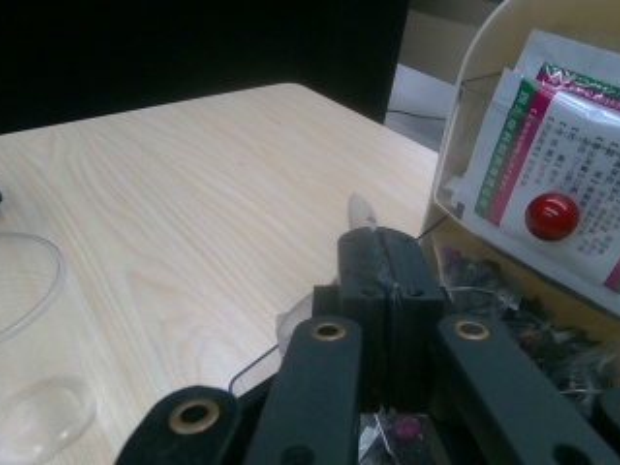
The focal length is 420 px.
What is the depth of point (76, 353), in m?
0.24
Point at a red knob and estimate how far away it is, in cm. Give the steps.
Position in the image: (551, 214)
Endpoints: (552, 192), (552, 241)
Size in the image = 241 - 192 = 49 px
Real size ~ 1.7 cm
Distance from the camera = focal length * real size / size in the image = 420 * 1.7 / 49 = 14.6 cm
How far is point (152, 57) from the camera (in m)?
0.84
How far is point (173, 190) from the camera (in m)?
0.38
